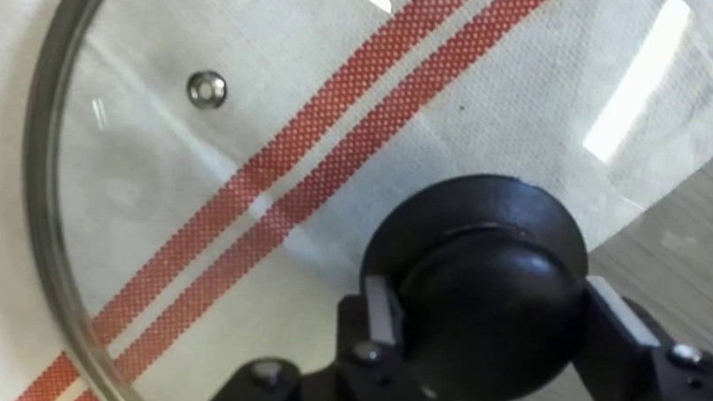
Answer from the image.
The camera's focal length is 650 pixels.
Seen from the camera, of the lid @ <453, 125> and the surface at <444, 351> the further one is the lid @ <453, 125>.
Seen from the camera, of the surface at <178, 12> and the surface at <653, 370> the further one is the surface at <178, 12>.
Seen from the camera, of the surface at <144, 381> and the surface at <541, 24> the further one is the surface at <144, 381>.
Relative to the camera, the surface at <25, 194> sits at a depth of 7.3 inches.
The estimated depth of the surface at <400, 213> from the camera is 6.4 inches.
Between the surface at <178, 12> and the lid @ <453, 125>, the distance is 3.1 inches.
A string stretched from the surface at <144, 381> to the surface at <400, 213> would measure 4.3 inches.
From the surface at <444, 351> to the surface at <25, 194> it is 4.9 inches.
